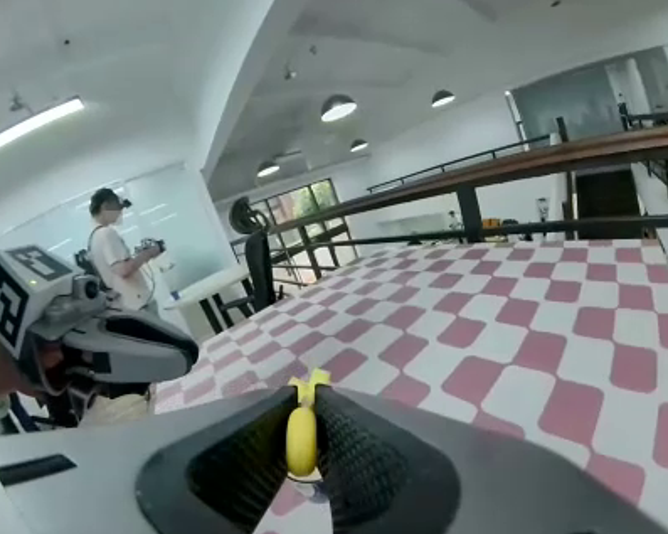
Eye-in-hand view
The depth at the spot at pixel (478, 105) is 4.29 metres.
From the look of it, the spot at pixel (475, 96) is 4.22 metres from the camera.
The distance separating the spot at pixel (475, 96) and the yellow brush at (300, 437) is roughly 6.13 metres.
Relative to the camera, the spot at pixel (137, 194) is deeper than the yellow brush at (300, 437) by 2.47 metres.
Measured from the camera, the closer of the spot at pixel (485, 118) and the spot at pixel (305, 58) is the spot at pixel (305, 58).
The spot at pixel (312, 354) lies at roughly 0.52 metres from the camera.
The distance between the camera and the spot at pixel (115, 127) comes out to 2.25 metres.
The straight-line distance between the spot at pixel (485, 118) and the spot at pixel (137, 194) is 6.20 metres.
